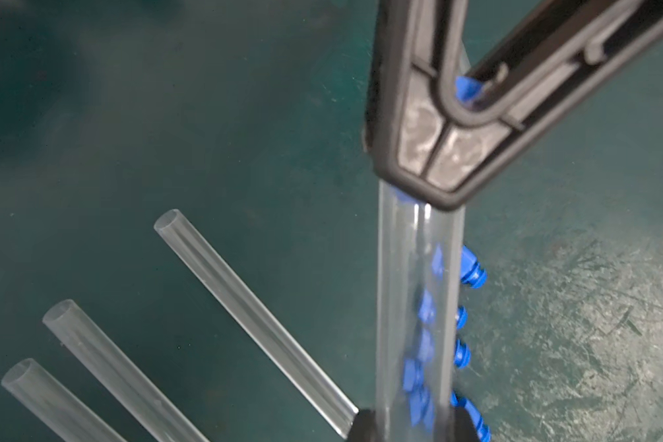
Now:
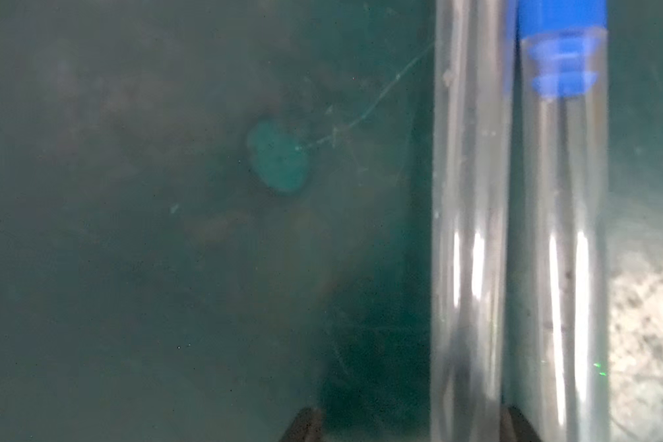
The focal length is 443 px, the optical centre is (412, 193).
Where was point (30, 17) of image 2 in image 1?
out of view
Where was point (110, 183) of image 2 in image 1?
[288, 4]
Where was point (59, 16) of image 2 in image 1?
out of view
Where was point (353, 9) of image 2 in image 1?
out of view
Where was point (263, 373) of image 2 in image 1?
[350, 55]
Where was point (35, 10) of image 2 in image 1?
out of view
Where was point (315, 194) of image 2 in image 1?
out of view
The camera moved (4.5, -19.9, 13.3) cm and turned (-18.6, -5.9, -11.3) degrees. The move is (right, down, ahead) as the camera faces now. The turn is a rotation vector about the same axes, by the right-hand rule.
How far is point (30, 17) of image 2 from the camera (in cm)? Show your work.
In image 1: out of view, so can't triangulate
Estimated depth ≈ 9.2 cm
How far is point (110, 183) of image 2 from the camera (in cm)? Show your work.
In image 1: (288, 4)
Lens distortion: small, but non-square pixels can throw off triangulation
Estimated depth ≈ 9.4 cm
